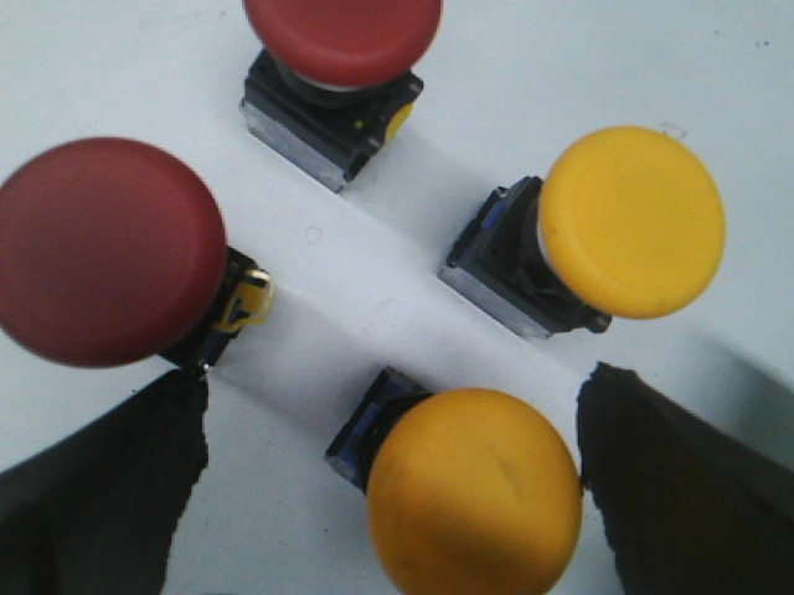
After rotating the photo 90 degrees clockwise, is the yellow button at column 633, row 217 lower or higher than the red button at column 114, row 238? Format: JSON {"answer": "lower"}
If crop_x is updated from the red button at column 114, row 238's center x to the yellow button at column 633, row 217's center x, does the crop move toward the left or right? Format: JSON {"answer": "right"}
